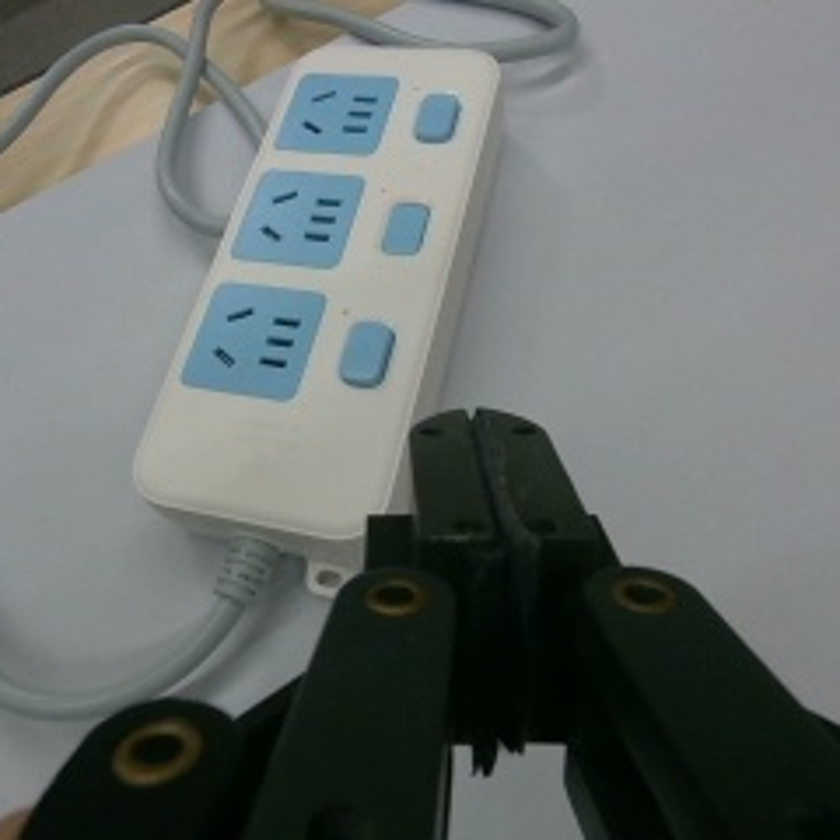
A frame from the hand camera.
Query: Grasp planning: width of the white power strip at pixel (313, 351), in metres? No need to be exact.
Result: 0.07 metres
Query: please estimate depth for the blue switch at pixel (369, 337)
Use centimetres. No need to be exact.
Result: 20 centimetres
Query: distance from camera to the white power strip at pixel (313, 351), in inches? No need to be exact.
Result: 8 inches
